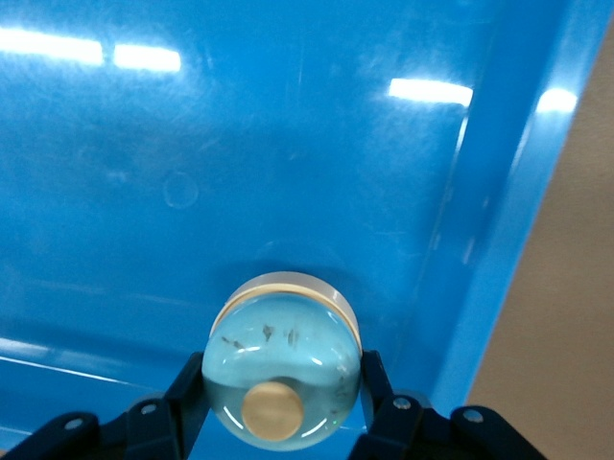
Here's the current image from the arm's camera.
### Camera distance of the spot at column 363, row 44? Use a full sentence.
Measured from the camera, the spot at column 363, row 44 is 5.7 in away.

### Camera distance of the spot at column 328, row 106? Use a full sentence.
Measured from the camera, the spot at column 328, row 106 is 6.0 in away.

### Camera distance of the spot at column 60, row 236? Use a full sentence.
Measured from the camera, the spot at column 60, row 236 is 6.8 in away.

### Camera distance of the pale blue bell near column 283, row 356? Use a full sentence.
Measured from the camera, the pale blue bell near column 283, row 356 is 4.8 in away.

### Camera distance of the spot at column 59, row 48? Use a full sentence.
Measured from the camera, the spot at column 59, row 48 is 5.9 in away.

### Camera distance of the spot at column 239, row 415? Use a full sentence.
Measured from the camera, the spot at column 239, row 415 is 4.9 in away.

